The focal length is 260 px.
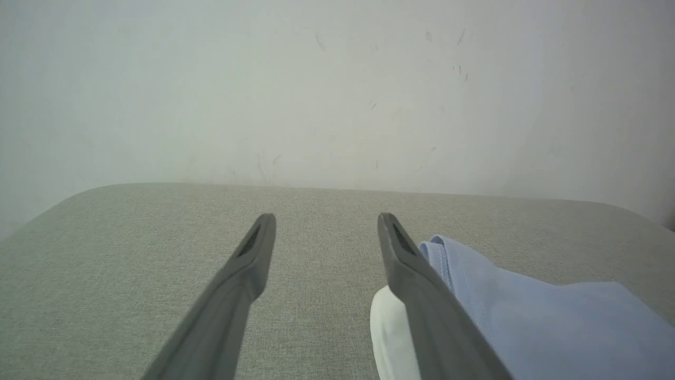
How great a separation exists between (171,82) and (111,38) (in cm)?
11.8

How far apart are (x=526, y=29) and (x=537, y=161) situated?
0.314 meters

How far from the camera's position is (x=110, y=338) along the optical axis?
0.191 m

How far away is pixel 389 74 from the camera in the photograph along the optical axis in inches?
20.15

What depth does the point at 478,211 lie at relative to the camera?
0.405 metres

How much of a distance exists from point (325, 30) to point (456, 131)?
35.0 cm

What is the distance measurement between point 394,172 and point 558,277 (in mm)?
384

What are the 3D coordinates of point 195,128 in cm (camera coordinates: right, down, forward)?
(-29.5, -11.5, 54.2)

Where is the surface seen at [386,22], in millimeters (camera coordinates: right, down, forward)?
(92, -291, 467)

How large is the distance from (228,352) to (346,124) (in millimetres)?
526

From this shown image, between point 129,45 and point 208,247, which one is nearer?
point 208,247

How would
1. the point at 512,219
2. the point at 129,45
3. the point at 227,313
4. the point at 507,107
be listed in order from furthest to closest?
the point at 507,107
the point at 129,45
the point at 512,219
the point at 227,313

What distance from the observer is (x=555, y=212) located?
16.59 inches

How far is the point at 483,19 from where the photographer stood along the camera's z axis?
47.3cm

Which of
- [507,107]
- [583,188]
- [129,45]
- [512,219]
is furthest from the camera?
[583,188]

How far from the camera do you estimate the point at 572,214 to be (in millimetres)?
424

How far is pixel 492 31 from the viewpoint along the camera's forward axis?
1.589 ft

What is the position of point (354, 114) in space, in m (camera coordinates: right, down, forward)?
(0.038, -0.144, 0.548)

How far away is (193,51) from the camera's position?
1.540 feet

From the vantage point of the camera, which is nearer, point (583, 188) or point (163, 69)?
point (163, 69)

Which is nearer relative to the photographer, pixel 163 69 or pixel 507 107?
pixel 163 69

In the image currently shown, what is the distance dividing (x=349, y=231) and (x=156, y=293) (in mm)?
207

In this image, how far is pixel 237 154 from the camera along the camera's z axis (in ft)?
1.893
